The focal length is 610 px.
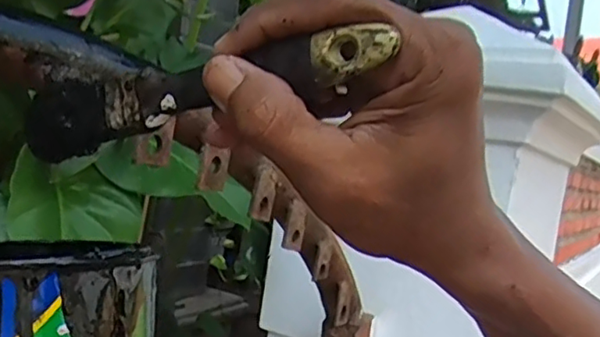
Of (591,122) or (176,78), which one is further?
(591,122)

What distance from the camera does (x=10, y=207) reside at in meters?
0.555

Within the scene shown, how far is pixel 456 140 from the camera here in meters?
0.199

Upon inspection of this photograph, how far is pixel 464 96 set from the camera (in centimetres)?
19.6

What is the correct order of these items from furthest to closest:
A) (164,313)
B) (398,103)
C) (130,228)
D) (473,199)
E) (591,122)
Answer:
(164,313)
(591,122)
(130,228)
(473,199)
(398,103)

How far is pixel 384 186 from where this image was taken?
19.9 cm

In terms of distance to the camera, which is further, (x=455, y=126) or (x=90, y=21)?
(x=90, y=21)

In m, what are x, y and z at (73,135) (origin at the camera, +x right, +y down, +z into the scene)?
(-0.095, -0.014, 0.258)

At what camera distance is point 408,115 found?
194 millimetres

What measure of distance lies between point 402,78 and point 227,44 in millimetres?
62

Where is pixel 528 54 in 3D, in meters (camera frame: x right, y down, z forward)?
(0.221, -0.111, 0.593)

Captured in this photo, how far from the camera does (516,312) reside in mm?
238

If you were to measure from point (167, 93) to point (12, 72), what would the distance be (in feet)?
0.260

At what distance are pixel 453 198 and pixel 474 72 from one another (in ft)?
0.138

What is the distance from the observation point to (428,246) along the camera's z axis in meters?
0.215

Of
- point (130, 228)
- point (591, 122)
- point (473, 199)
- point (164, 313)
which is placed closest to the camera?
point (473, 199)

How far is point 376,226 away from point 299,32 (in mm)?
69

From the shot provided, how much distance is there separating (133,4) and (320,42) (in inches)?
26.66

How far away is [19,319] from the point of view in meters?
0.214

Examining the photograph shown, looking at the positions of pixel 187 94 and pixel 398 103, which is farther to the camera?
pixel 187 94

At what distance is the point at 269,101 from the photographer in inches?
7.63

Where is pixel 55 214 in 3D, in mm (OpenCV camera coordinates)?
(-237, 45, 593)
